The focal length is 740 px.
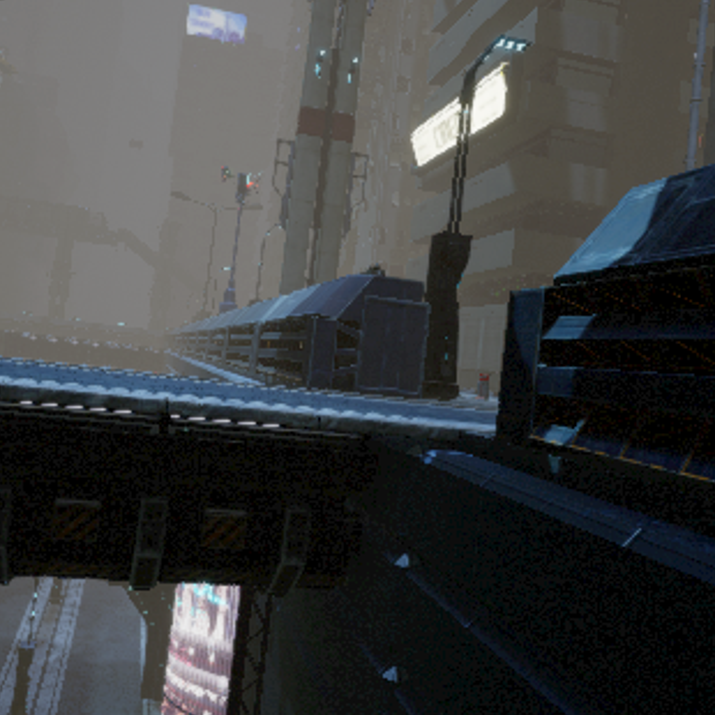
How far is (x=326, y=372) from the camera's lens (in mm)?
12196

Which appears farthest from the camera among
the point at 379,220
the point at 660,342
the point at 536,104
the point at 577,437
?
the point at 379,220

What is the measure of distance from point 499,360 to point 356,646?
2331 centimetres

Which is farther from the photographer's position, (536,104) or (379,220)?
(379,220)

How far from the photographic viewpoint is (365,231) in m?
58.7

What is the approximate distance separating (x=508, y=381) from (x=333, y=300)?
7.04m

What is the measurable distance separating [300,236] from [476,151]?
11.4 m

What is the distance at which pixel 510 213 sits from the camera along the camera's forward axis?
108ft

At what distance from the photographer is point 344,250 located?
210 feet

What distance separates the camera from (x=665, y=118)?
31543mm

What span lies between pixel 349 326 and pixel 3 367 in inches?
237

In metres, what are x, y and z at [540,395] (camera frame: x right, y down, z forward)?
(1.29, 0.26, 5.43)

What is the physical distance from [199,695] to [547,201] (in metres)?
22.6

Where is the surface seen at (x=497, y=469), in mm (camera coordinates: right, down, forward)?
(977, 787, 5437)

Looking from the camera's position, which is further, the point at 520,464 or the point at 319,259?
the point at 319,259

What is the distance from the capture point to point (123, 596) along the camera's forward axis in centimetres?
3605

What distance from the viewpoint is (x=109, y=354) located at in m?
59.1

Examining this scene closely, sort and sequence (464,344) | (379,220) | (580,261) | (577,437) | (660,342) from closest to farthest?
1. (660,342)
2. (577,437)
3. (580,261)
4. (464,344)
5. (379,220)

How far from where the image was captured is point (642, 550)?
3.58 meters

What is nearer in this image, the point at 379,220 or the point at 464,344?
the point at 464,344

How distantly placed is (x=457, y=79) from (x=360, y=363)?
28.6 metres

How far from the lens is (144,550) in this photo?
654 centimetres

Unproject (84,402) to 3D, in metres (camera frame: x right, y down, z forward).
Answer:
(-2.12, 0.33, 5.54)
